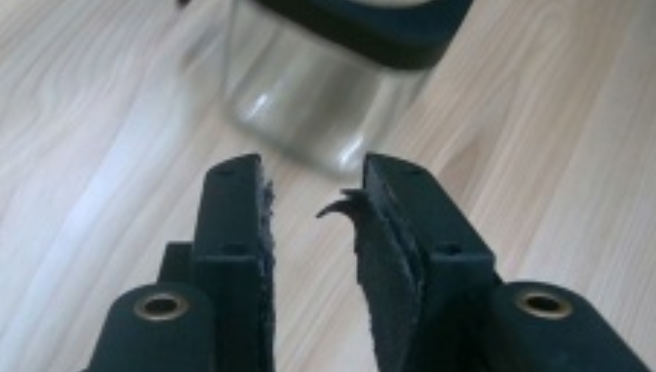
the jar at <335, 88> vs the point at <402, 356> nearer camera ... the point at <402, 356>
